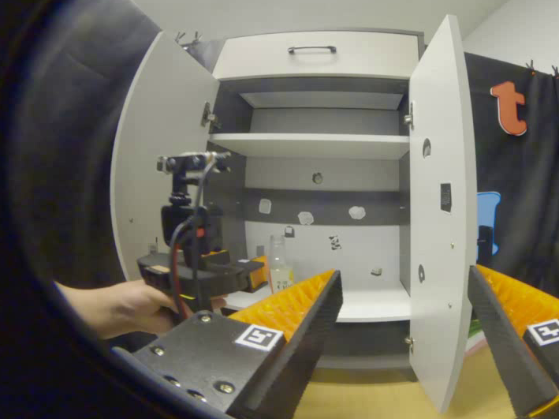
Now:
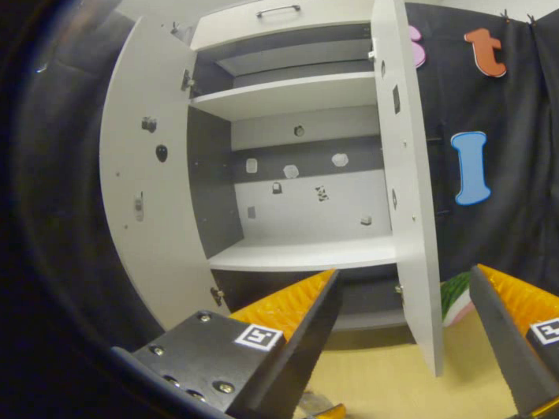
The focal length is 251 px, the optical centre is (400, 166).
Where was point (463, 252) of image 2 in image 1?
hidden
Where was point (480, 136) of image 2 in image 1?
[495, 196]
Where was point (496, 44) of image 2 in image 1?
[520, 99]
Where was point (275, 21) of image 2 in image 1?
[308, 62]
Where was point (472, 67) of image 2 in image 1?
[495, 124]
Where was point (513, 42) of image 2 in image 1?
[536, 97]
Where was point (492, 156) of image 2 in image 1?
[504, 215]
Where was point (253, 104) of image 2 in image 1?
[275, 148]
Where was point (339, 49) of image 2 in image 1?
[369, 99]
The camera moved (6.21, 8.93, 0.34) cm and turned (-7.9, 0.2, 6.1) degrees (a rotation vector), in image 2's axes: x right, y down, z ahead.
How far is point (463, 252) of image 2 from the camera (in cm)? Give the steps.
Match in image 1: hidden, so can't triangulate
Depth by eye ≈ 96.1 cm
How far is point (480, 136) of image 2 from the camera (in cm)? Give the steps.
Match in image 1: (495, 196)
Lens distortion: too large to triangulate
Depth by eye ≈ 96.2 cm
